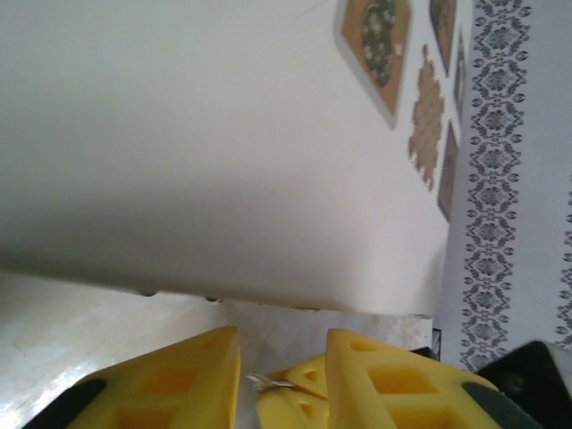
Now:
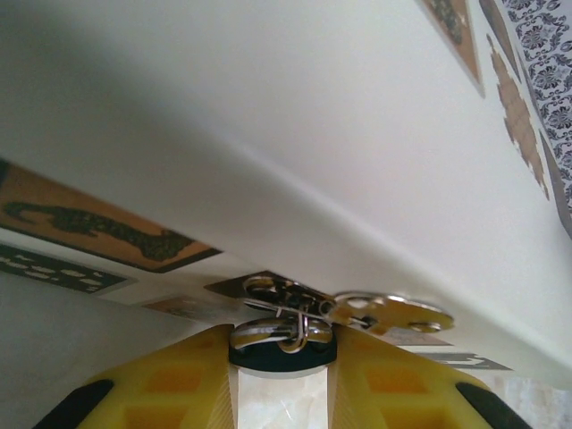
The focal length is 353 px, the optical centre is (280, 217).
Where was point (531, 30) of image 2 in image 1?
[499, 30]
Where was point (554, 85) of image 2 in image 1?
[500, 88]
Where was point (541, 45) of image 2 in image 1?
[502, 47]
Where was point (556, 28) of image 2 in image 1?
[519, 35]
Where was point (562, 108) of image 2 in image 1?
[498, 111]
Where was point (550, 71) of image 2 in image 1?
[500, 74]
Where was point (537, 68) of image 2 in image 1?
[492, 68]
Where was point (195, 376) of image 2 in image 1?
on the gripper
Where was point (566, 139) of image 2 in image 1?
[492, 140]
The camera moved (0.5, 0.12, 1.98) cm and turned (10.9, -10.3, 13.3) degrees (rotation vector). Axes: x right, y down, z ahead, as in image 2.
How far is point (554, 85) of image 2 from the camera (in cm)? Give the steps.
Match in image 1: (500, 88)
Lens distortion: small
With the camera's turn undone = (500, 88) rotated by (-10.9, 10.3, -13.3) degrees = (548, 92)
Disparity in y = 92 - 85 = 7 px, too small to triangulate
Estimated depth ≈ 48.2 cm
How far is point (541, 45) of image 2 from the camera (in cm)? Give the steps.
Match in image 1: (502, 47)
Lens distortion: small
With the camera's turn undone = (502, 47) rotated by (-10.9, 10.3, -13.3) degrees = (535, 54)
Disparity in y = 54 - 45 = 9 px, too small to triangulate
Estimated depth ≈ 48.3 cm
